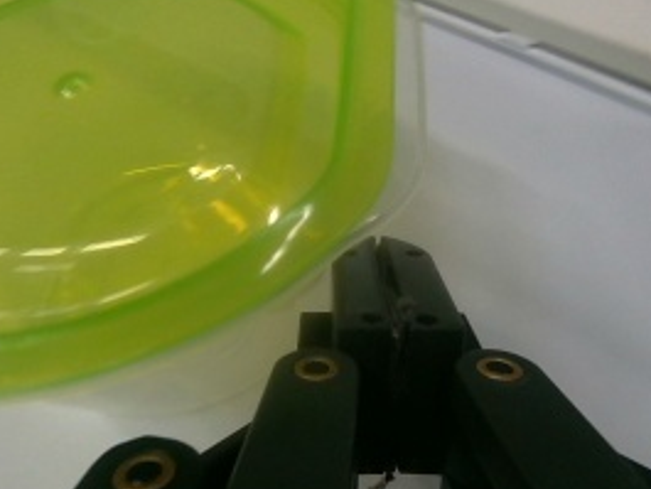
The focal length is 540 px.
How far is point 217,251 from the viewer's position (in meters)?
0.122

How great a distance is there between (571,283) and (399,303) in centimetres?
6.6

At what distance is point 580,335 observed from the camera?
0.395 ft

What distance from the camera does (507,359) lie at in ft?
0.243

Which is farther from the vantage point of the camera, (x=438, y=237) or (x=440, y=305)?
(x=438, y=237)

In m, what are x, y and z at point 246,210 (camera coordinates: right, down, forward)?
(-0.019, -0.008, 0.132)

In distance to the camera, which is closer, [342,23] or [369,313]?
[369,313]

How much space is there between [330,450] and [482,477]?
0.022 meters

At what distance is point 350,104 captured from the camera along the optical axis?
163 millimetres

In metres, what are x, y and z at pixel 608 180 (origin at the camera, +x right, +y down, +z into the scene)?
(0.076, -0.017, 0.145)

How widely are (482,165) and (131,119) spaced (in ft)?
0.352

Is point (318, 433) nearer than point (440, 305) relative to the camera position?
Yes

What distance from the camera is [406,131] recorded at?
15.9cm

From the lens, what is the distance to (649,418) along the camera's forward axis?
0.358ft

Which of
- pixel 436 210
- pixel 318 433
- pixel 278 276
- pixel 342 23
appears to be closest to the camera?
pixel 318 433

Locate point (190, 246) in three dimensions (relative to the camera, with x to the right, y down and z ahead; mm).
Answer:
(-31, 1, 124)

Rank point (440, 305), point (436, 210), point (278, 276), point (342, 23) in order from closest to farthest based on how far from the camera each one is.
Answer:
1. point (440, 305)
2. point (278, 276)
3. point (436, 210)
4. point (342, 23)

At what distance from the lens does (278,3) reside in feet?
0.625

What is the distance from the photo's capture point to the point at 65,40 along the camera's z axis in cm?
19.1

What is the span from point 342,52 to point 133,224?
0.089m

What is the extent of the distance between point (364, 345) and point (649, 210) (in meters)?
0.102

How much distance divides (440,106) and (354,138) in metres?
0.032

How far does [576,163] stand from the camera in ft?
0.488
